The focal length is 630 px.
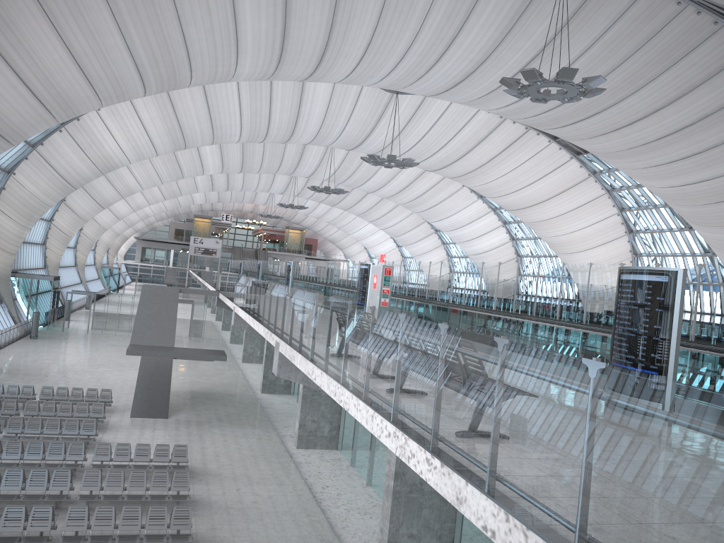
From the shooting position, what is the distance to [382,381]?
253 inches

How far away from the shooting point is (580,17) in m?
27.2

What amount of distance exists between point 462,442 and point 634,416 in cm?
182

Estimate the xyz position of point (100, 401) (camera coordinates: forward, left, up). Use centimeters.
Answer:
(2534, 1056, -524)

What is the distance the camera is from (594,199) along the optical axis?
50.3 meters

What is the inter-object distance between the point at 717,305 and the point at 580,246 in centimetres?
4636

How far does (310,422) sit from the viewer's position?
2308 cm

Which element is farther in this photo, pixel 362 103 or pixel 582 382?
pixel 362 103

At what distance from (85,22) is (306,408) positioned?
16398 millimetres

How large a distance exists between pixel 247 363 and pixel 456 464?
1516 inches

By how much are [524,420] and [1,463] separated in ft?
56.8

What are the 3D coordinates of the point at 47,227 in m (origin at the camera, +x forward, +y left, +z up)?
(57.99, 29.07, 4.09)

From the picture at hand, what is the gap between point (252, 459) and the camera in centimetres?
2077

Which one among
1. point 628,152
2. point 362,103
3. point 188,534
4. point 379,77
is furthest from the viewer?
point 362,103

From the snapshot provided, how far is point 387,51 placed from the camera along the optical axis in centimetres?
2908

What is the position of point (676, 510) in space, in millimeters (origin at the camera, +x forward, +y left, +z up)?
(2672, -1342, -1017)

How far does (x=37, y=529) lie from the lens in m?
13.0

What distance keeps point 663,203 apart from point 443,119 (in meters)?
17.3

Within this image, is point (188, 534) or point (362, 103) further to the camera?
point (362, 103)

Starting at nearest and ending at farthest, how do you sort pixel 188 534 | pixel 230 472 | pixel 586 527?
pixel 586 527
pixel 188 534
pixel 230 472

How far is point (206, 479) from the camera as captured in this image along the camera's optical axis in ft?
60.4

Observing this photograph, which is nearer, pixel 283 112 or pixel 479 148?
pixel 283 112

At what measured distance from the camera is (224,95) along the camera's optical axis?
41.4 m
